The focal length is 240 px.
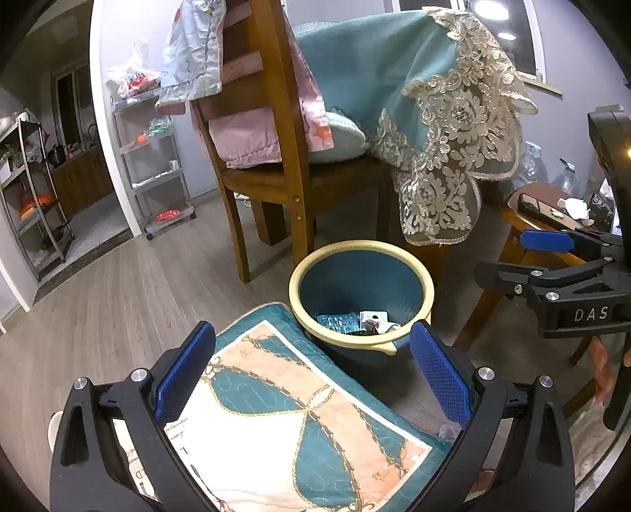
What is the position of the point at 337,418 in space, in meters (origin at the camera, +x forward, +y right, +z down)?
(0.266, 0.032, 0.209)

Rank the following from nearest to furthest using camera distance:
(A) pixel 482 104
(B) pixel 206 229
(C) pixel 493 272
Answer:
(C) pixel 493 272 → (A) pixel 482 104 → (B) pixel 206 229

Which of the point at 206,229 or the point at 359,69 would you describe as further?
the point at 206,229

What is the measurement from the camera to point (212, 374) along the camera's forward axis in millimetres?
327

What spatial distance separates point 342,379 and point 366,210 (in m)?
1.03

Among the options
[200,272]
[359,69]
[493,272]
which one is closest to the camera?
[493,272]

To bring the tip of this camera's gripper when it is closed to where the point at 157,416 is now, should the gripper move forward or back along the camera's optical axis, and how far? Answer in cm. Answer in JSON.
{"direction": "back", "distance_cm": 7.8}

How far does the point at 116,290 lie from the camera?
86.2cm

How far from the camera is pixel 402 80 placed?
32.6 centimetres

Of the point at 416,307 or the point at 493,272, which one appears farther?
the point at 416,307

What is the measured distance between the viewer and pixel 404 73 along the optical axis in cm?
31.1

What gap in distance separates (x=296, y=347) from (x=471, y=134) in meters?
0.44

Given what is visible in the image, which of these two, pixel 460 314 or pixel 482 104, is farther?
pixel 460 314

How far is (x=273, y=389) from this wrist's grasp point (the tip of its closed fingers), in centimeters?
24.1

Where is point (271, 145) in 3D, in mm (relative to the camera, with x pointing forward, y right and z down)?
(429, -79, -217)

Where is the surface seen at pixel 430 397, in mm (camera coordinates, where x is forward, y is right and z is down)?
(463, 282, 337)

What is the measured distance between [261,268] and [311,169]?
0.53 m

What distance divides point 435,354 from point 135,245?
1.58m

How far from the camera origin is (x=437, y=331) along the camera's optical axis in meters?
0.61

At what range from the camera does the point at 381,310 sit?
1.922ft

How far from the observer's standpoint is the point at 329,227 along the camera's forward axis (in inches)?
44.10

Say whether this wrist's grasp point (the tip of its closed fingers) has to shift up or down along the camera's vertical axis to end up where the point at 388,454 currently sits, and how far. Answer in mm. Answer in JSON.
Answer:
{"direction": "down", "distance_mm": 206}

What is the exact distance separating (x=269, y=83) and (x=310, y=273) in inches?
14.43

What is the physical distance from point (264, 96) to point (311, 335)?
1.365 ft

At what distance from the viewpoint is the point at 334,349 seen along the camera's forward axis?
13.95 inches

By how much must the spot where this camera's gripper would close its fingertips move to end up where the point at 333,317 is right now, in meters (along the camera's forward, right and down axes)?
(0.442, 0.050, 0.109)

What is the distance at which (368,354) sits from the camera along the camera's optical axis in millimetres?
347
